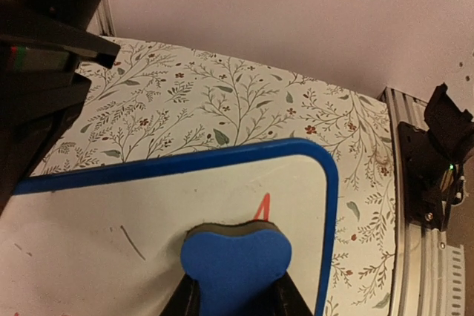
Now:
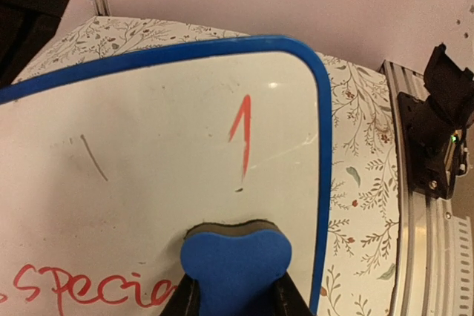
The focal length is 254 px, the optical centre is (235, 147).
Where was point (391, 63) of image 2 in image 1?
[392, 89]
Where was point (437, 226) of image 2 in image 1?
[431, 256]
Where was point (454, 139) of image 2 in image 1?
[451, 167]
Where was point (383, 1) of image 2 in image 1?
[387, 29]
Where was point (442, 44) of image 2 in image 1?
[444, 84]
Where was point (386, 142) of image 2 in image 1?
[385, 174]
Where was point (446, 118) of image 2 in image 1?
[444, 153]
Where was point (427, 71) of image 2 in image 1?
[428, 109]
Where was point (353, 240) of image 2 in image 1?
[351, 273]
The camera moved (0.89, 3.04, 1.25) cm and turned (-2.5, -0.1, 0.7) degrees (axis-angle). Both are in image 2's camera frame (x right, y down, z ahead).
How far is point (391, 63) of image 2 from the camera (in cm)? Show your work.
Same point in image 1: (392, 89)
Lens distortion: too large to triangulate
Depth: about 44.7 cm
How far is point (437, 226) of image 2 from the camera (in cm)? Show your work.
Same point in image 1: (431, 256)
Lens distortion: too large to triangulate
Depth: about 23.0 cm
